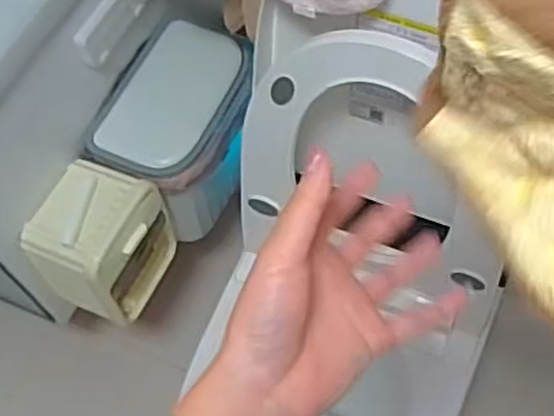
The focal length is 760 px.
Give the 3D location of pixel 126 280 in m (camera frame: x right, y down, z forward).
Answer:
(-0.212, 0.103, 1.102)

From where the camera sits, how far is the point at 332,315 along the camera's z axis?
37.9 centimetres

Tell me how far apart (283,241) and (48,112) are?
0.692 m

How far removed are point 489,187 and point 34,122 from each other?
71.5cm

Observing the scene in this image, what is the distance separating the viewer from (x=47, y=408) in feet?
5.618

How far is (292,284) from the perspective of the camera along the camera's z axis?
0.349m

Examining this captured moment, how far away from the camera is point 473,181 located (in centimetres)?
37.2

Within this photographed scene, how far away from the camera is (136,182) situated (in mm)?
1009

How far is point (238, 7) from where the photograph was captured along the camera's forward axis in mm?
949

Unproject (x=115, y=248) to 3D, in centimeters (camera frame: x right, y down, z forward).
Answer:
(-20.1, 5.1, 97.5)

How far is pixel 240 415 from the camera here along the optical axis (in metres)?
0.343

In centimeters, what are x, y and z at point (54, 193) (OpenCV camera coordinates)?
(-29.0, -1.9, 102.0)

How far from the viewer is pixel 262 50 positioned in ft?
2.966

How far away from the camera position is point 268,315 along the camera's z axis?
1.136ft
